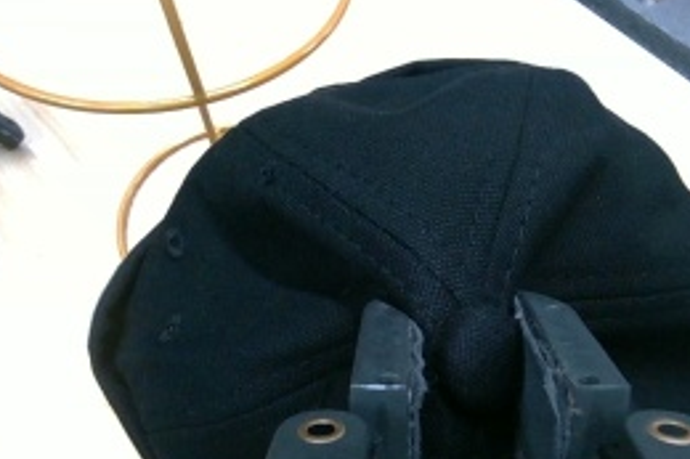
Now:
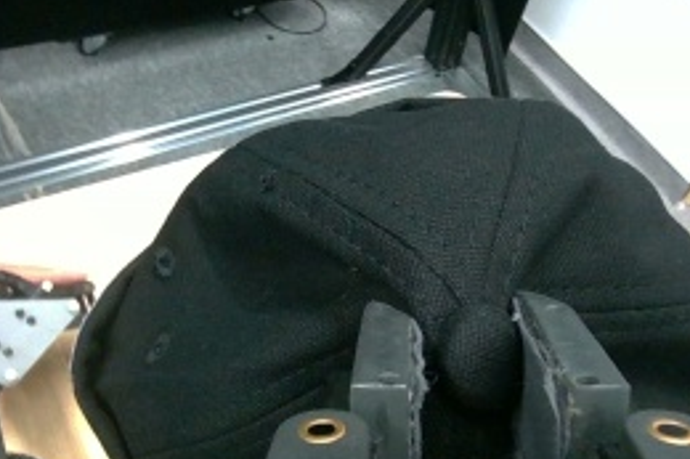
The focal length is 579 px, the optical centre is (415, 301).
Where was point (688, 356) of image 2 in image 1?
moved
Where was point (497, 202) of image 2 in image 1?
moved
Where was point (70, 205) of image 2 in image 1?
out of view
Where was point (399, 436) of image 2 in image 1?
moved
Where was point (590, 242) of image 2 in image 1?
moved
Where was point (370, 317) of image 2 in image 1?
moved
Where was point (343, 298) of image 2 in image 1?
moved
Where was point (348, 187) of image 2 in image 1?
moved
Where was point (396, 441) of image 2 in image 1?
moved
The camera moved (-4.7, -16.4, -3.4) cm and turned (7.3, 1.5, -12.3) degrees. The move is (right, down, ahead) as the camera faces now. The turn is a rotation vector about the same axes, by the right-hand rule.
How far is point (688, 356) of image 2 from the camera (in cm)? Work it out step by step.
In image 1: it moved, so can't triangulate
Estimated depth ≈ 13.0 cm
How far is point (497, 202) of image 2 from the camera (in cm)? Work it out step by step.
In image 1: it moved, so can't triangulate
Estimated depth ≈ 12.1 cm
